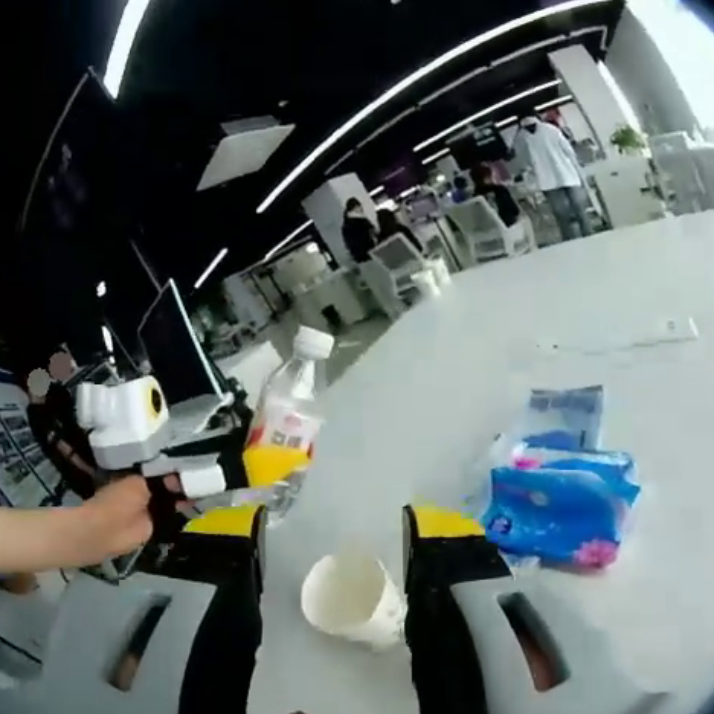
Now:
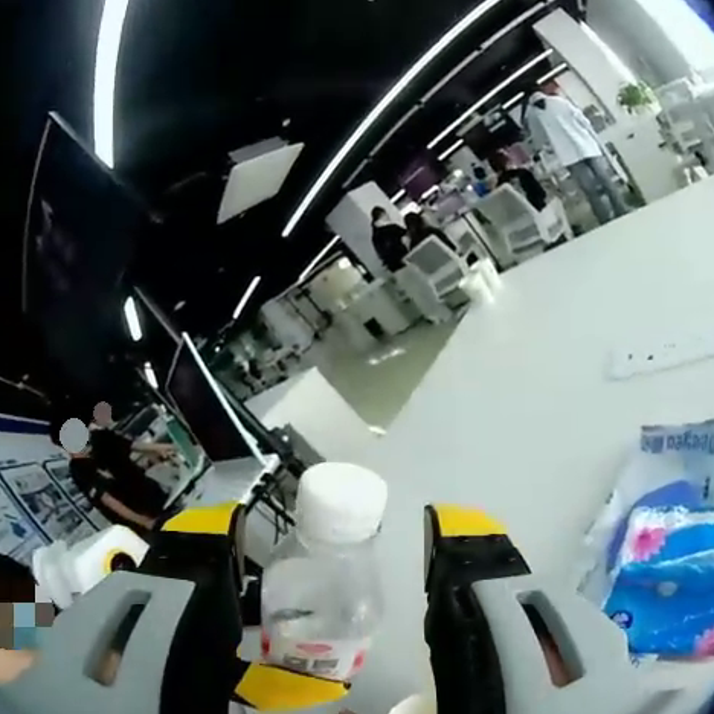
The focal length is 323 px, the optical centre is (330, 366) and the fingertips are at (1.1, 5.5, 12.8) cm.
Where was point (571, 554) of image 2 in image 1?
[461, 476]
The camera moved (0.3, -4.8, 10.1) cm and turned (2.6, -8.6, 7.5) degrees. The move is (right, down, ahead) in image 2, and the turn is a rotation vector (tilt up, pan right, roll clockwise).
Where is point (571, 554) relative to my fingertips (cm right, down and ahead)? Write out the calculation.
Match in image 1: (461, 476)
Lens distortion: too large to triangulate
Estimated depth ~ 18.1 cm
Right of the camera ~ 20.6 cm
Down from the camera ~ 16.1 cm
Offset = (right, down, depth) - fingertips = (20.6, 16.1, 18.1) - (1.1, 5.5, 12.8) = (19.5, 10.6, 5.3) cm
Is that point where the fingertips would close? no
